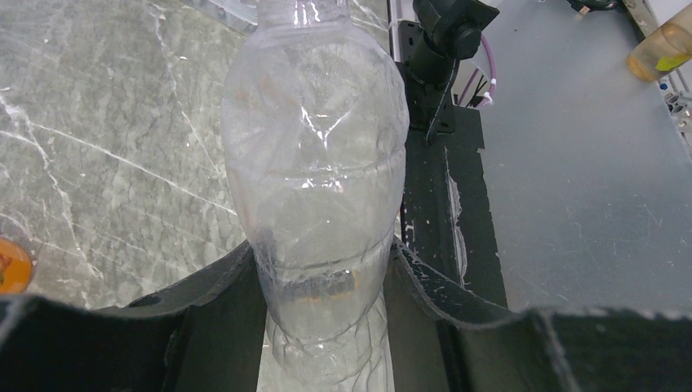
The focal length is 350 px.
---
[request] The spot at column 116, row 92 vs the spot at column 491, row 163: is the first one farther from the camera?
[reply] nope
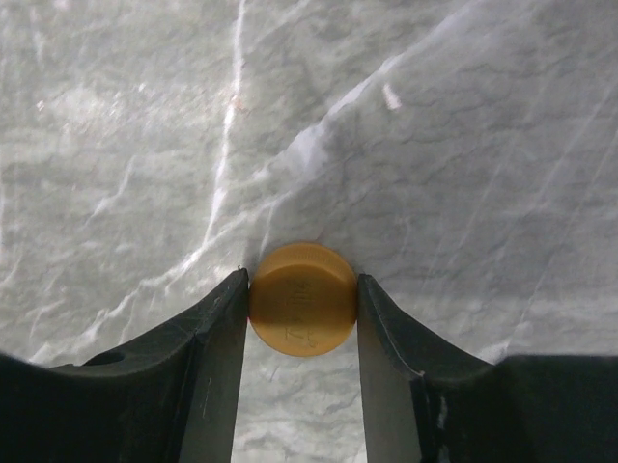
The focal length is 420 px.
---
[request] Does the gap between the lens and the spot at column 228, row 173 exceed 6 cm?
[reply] yep
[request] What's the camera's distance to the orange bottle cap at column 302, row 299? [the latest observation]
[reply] 13.7 cm
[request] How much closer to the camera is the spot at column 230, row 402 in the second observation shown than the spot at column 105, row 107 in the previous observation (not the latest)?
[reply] 29.1 cm
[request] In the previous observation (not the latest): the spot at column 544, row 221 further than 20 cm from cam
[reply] yep
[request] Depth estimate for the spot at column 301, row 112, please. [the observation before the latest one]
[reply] 9.6 cm
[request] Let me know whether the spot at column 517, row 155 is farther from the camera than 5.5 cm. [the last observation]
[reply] yep
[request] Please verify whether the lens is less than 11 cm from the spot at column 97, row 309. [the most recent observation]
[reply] nope
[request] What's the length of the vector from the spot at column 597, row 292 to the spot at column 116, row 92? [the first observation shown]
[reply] 62.9 cm
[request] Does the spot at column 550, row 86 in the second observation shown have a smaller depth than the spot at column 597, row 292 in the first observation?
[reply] yep
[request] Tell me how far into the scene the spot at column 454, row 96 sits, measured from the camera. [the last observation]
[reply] 12.8 cm
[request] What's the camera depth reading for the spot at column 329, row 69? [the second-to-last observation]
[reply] 9.8 cm
